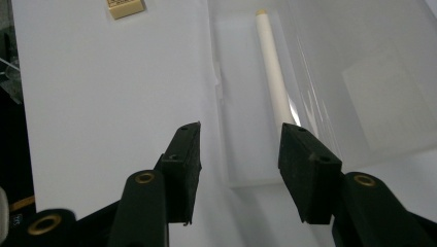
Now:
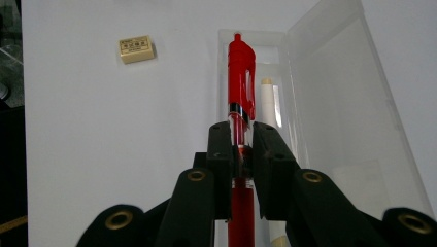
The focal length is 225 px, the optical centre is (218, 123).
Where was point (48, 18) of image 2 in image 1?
out of view
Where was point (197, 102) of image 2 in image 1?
[191, 44]
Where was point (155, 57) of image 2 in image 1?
[144, 9]
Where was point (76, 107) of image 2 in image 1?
[71, 64]
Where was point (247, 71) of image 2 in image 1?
moved
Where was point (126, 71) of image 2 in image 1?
[117, 26]
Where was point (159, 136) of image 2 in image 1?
[156, 80]
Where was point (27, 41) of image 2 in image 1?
[17, 12]
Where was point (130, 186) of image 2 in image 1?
[131, 129]
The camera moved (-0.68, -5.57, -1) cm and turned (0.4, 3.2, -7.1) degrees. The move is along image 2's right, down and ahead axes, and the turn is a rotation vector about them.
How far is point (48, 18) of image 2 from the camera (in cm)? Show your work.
Match in image 1: out of view, so can't triangulate
Estimated depth ≈ 25.4 cm
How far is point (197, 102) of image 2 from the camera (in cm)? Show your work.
Match in image 1: (191, 44)
Lens distortion: small
Corrected for the turn = (191, 44) rotated by (-0.4, -3.2, 7.1) degrees = (188, 42)
Parallax in y = 42 - 102 = -60 px
Pixels from centre = 42 - 123 = -81 px
Depth = (focal length * move down - pixels from centre * move ahead) / parallax = (225 * (-5.57) - (-81) * (-1)) / (-60) = (-1253.25 - 81) / (-60) = -1334.25 / (-60) = 22.2 cm
